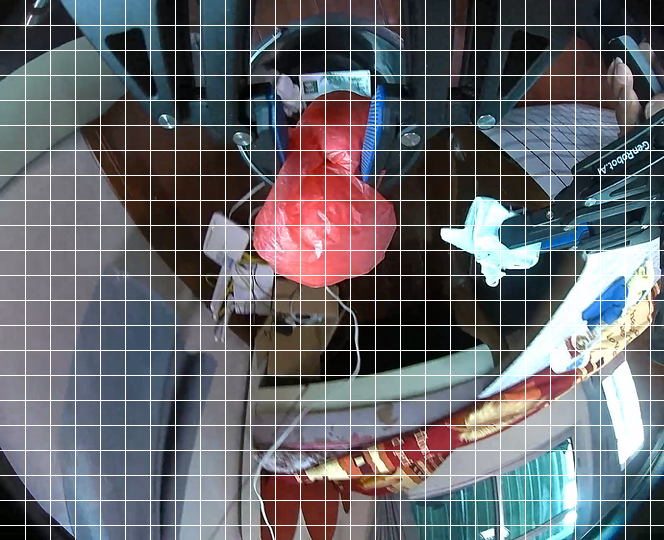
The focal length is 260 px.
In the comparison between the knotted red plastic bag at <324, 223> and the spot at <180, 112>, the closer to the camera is the spot at <180, 112>.
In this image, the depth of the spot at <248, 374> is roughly 86cm.
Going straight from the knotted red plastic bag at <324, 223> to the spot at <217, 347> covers 80cm.
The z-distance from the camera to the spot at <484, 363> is 60cm.
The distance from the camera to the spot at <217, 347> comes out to 74cm.
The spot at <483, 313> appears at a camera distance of 60cm.
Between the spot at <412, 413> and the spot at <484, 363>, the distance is 26cm.
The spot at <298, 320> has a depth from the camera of 84cm.
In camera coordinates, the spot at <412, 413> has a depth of 58cm.
